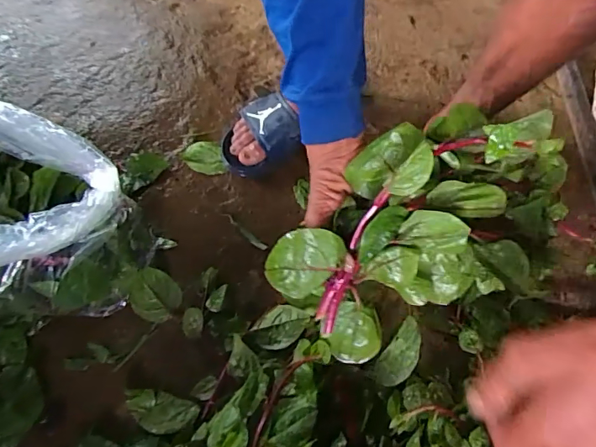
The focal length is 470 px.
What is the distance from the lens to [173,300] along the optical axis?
656 mm

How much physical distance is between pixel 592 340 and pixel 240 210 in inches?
20.53

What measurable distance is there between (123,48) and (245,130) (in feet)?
1.13

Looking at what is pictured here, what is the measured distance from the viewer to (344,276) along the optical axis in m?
0.44

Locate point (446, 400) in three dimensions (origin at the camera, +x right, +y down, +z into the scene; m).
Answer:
(0.162, 0.193, 0.509)

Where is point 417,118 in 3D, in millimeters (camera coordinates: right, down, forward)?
(206, -181, 809)

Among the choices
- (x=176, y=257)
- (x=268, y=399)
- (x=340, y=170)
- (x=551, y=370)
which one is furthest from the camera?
(x=176, y=257)

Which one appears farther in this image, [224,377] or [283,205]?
[283,205]

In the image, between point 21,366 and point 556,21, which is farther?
point 21,366

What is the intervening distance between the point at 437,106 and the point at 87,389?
69.8cm

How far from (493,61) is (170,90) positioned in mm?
551

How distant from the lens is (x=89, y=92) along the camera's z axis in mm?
848

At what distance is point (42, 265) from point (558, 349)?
1.712ft

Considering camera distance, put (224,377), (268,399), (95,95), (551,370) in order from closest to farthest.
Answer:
(551,370) → (268,399) → (224,377) → (95,95)

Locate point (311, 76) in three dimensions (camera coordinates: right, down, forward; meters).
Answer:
(0.012, -0.131, 0.419)

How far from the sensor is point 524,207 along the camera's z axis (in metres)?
0.44

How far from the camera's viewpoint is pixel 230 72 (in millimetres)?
859

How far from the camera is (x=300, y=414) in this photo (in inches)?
20.62

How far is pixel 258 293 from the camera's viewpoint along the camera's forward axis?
65.9 centimetres

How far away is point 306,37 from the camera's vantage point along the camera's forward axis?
1.298 ft

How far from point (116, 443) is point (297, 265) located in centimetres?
34.1

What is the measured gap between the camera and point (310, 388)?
51.0cm

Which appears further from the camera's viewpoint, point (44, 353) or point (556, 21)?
point (44, 353)
